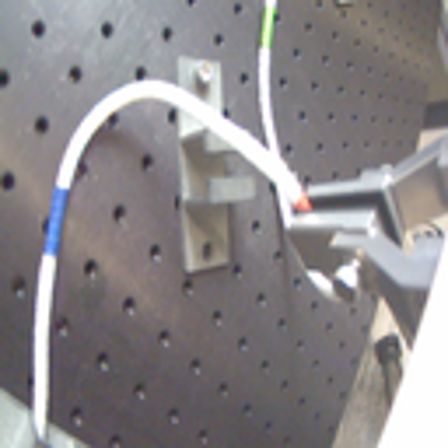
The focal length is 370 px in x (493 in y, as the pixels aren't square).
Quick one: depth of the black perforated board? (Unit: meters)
0.182 m.
